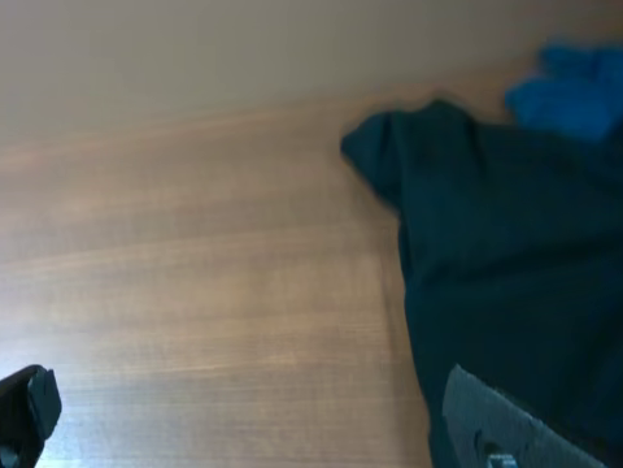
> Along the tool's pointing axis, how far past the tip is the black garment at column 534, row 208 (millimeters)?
Something like 243mm.
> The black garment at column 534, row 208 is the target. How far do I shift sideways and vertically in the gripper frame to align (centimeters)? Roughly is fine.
Go 23cm right and 5cm down.
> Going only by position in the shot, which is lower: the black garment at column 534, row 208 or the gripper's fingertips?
The gripper's fingertips are lower in the shot.
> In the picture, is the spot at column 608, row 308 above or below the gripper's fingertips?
The spot at column 608, row 308 appears above the gripper's fingertips in the picture.
